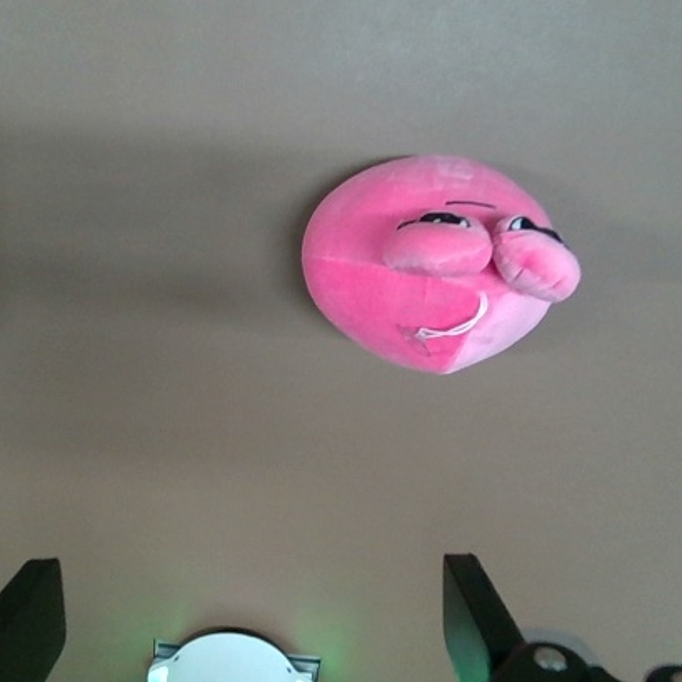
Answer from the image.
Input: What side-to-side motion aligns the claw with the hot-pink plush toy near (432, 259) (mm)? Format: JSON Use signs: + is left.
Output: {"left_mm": -86}
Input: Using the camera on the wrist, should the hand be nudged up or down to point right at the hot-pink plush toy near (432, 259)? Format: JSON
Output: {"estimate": "up"}
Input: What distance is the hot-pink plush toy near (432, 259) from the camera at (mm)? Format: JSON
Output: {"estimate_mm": 350}
